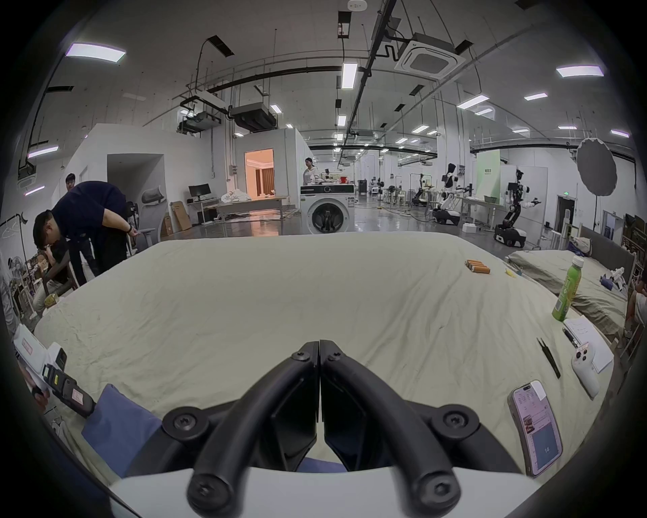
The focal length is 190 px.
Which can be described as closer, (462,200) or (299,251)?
(299,251)

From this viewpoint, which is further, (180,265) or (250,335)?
(180,265)

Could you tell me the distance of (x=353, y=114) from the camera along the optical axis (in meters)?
5.63

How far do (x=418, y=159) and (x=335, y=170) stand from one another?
3473mm

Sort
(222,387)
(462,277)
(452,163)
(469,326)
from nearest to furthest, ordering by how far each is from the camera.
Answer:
(222,387) < (469,326) < (462,277) < (452,163)

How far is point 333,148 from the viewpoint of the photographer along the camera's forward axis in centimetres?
688.1

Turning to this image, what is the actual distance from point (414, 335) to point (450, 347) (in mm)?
73

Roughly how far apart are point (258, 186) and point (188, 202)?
9.454 ft

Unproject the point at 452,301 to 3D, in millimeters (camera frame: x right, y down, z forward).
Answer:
(311, 103, 390)

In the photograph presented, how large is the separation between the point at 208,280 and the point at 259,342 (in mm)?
347

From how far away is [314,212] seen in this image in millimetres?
2050

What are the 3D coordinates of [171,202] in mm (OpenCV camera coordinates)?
(-4269, -1584, 4105)

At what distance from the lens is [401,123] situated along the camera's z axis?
6495mm

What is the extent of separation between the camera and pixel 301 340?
0.32 meters

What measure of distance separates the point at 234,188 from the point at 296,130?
119.70 inches

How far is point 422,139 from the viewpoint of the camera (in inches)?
254.88

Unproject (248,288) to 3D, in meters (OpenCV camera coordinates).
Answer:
(-0.207, 0.080, 0.496)

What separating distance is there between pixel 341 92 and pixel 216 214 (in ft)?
22.59

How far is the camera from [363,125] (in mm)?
7064

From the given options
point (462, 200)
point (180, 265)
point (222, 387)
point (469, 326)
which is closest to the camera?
point (222, 387)

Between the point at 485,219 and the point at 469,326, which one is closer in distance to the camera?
the point at 469,326

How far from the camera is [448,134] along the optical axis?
473.4cm

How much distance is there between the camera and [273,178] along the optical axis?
635.2 cm
